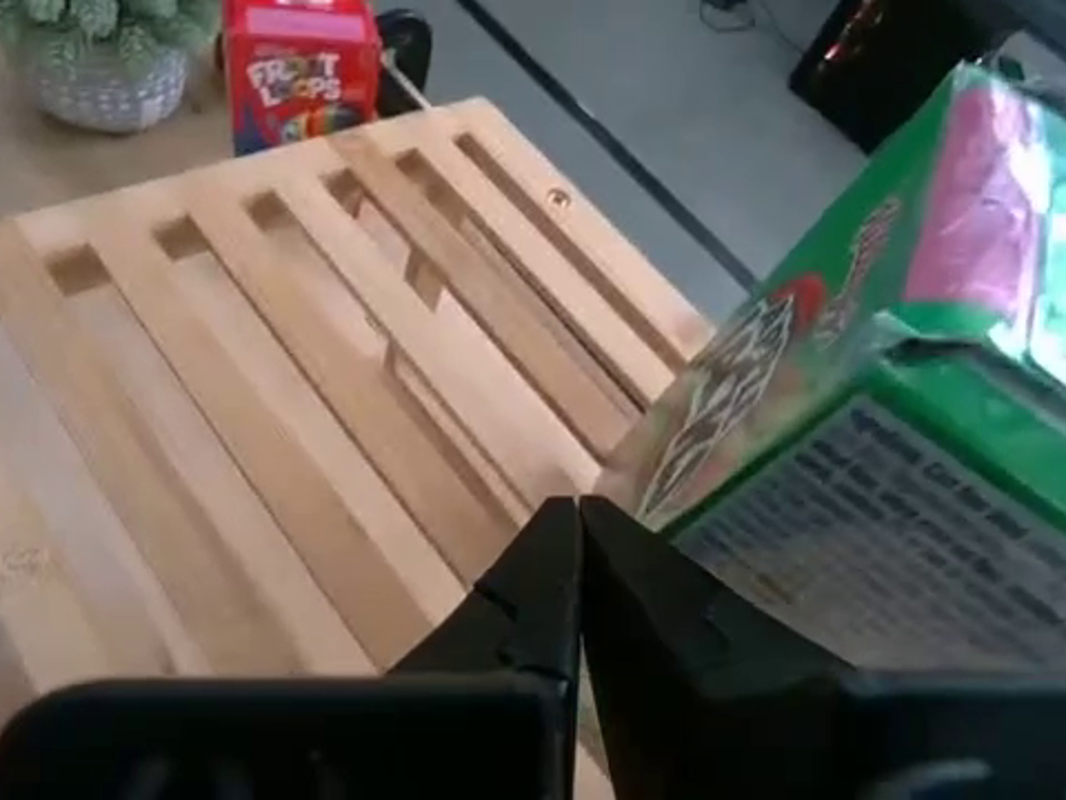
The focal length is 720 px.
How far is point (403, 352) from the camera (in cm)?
19.9
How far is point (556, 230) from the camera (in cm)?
24.5
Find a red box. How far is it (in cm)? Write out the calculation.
Position in the image: (303, 43)
Opposite edges: (227, 77), (378, 77)
Size in the image = 378 - 227 = 151 px
Real size ~ 7.2 cm
Depth = focal length * real size / size in the image = 720 * 7.2 / 151 = 34.3 cm
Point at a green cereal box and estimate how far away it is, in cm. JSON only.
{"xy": [918, 456], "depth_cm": 8.0}
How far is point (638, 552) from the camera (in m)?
0.08
